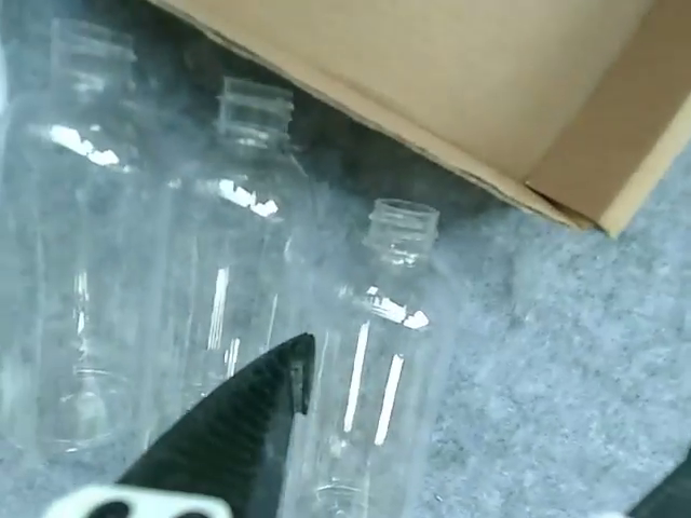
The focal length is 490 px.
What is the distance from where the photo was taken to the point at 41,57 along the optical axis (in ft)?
0.46

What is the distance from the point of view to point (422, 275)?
15.5cm

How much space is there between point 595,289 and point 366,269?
0.07m

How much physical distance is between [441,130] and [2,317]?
6.19 inches

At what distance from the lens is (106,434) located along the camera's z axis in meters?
0.18

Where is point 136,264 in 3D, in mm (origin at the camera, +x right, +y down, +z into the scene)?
(-72, 2, 158)

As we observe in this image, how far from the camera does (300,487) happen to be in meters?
0.18

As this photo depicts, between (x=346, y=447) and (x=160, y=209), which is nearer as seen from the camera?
(x=160, y=209)

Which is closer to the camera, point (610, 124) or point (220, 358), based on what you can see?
point (610, 124)

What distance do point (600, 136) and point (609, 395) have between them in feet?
0.29

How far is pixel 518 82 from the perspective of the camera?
0.454 ft

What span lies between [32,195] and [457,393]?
15.1 cm

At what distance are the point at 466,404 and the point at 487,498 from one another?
4.0cm

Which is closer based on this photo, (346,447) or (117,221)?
(117,221)

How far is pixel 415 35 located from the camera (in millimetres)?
136

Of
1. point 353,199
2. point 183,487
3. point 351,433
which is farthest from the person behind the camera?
point 351,433

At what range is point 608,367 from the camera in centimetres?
16.2

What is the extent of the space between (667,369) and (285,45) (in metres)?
0.16

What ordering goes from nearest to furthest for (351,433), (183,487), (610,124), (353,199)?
(183,487) → (610,124) → (353,199) → (351,433)

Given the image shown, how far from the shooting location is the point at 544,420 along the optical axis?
169mm

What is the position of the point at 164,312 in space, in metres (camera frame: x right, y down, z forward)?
(-0.064, 0.018, 0.162)

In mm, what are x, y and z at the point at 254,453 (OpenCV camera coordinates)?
(-19, 35, 88)

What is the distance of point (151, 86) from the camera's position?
14.2 centimetres
